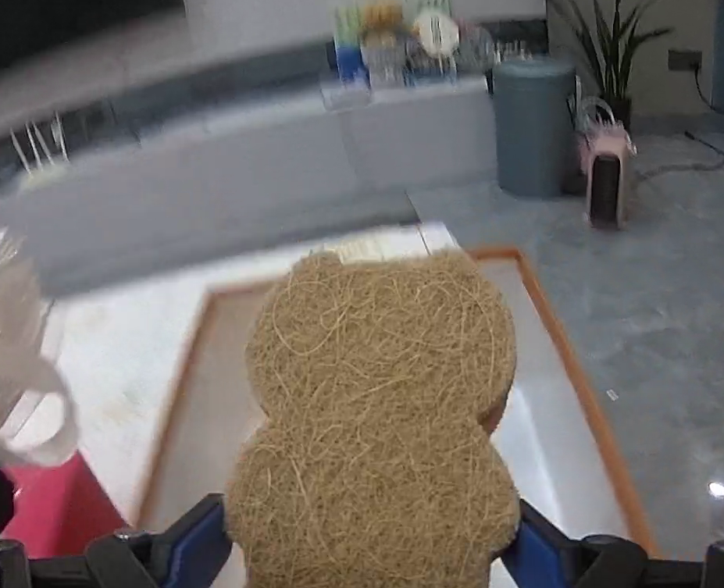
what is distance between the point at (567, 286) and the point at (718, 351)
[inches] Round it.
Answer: 15 inches.
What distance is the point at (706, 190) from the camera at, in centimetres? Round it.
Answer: 160 centimetres.
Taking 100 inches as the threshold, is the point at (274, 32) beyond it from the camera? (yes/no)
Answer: No.
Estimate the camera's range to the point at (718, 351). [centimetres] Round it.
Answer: 100 centimetres.
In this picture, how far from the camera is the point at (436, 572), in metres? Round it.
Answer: 0.11 metres.
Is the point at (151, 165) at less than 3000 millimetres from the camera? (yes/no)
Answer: Yes.
